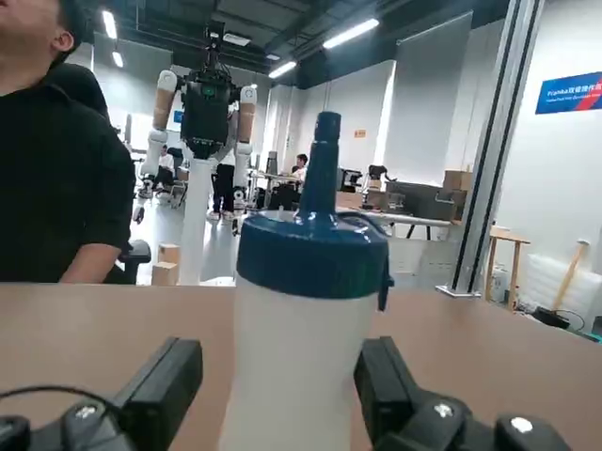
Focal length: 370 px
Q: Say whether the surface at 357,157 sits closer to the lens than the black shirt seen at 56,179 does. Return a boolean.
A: False
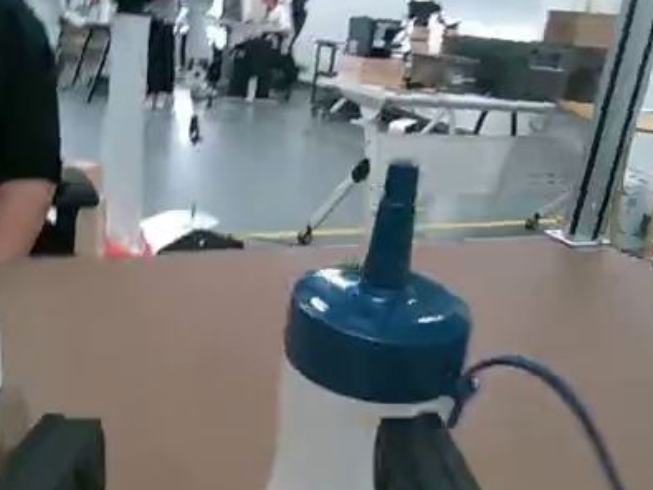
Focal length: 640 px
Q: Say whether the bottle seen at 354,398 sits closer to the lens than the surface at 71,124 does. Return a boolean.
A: True
